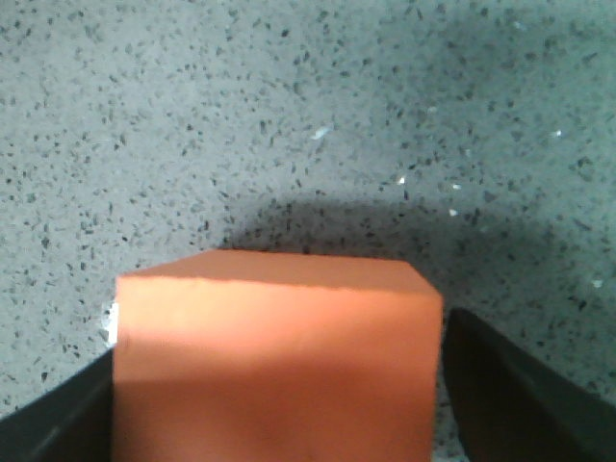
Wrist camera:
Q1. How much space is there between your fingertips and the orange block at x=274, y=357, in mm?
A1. 33 mm

